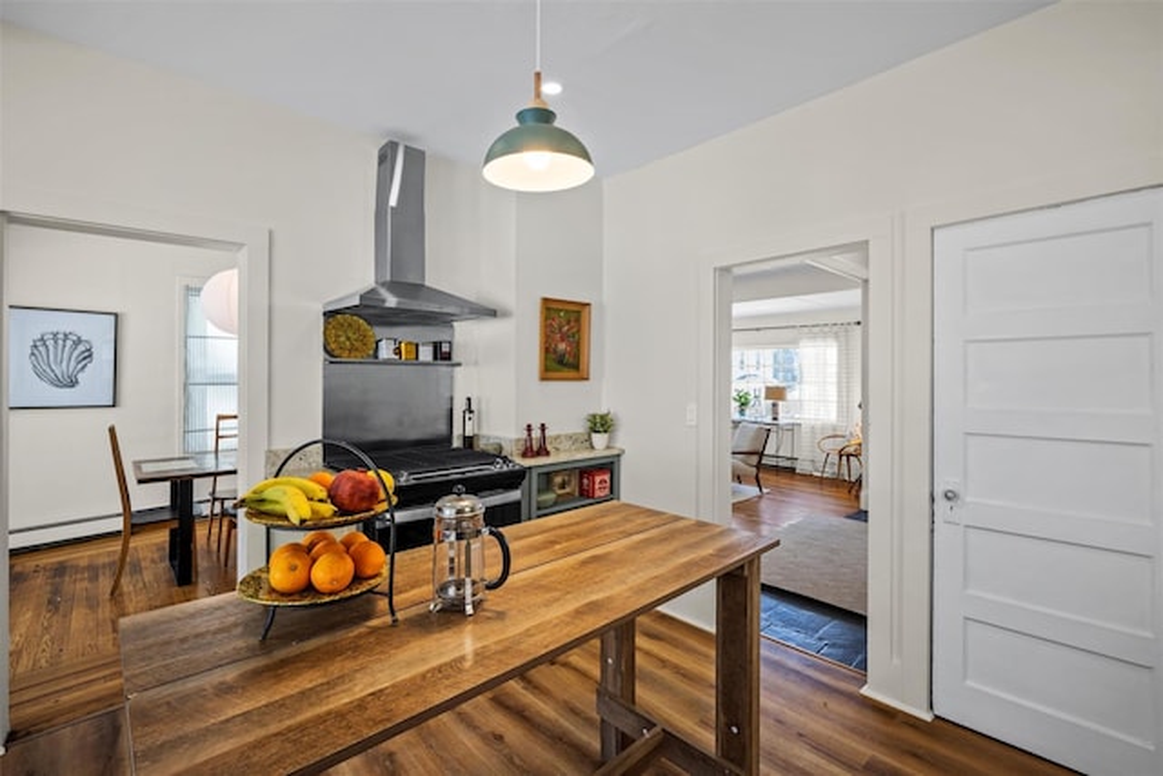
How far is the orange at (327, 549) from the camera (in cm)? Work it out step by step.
Opposite edges: (309, 553), (343, 545)
Real span ≈ 7.0 cm
Span in pixels = √((343 − 309)² + (553 − 545)²) = 35 px
Focal length ≈ 560 px
Depth = focal length × real span / span in pixels = 560 × 7.0 / 35 = 112.0 cm
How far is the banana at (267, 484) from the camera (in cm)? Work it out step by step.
Opposite edges: (246, 491), (326, 493)
Real span ≈ 16.2 cm
Span in pixels = √((326 − 246)² + (493 − 491)²) = 80 px
Depth = focal length × real span / span in pixels = 560 × 16.2 / 80 = 113.4 cm
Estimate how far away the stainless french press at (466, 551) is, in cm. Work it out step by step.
Opposite edges: (472, 494), (468, 615)
Real span ≈ 26.9 cm
Span in pixels = √((472 − 468)² + (615 − 494)²) = 121 px
Depth = focal length × real span / span in pixels = 560 × 26.9 / 121 = 124.5 cm
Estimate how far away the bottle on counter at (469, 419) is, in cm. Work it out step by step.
Opposite edges: (469, 396), (468, 449)
Real span ≈ 33.8 cm
Span in pixels = √((469 − 468)² + (449 − 396)²) = 53 px
Depth = focal length × real span / span in pixels = 560 × 33.8 / 53 = 357.1 cm
